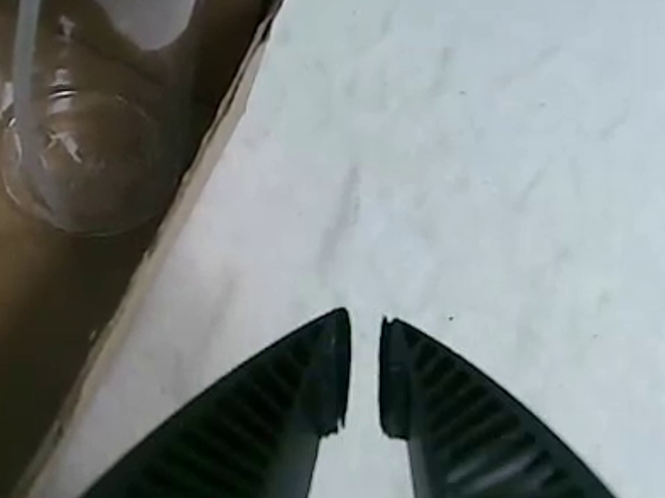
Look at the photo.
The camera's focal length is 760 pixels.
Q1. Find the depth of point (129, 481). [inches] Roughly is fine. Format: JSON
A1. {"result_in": 4}

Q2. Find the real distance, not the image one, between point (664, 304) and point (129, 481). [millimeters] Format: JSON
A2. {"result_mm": 183}

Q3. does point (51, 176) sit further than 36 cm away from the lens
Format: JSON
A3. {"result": false}

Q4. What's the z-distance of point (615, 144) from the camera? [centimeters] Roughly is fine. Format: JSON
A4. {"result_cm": 25}

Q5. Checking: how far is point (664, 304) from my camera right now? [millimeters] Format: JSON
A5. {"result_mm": 227}

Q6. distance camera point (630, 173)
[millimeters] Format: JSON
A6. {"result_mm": 249}

